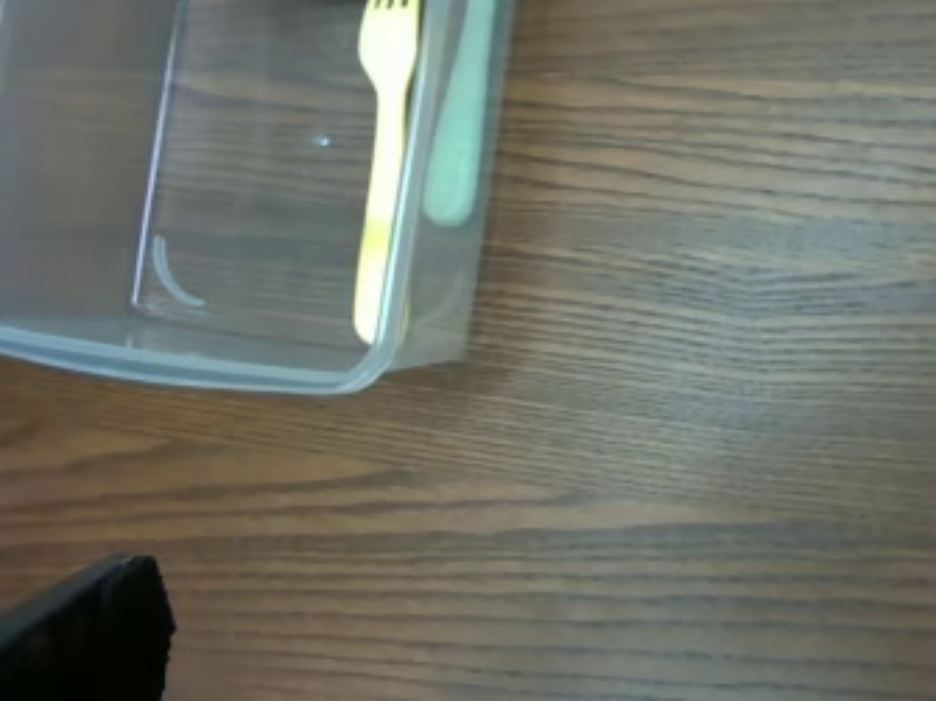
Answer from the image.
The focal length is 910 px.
What's the distance from the claw tips to the container seen at column 135, row 235 (cm)? Leave out the unit. Answer: 37.2
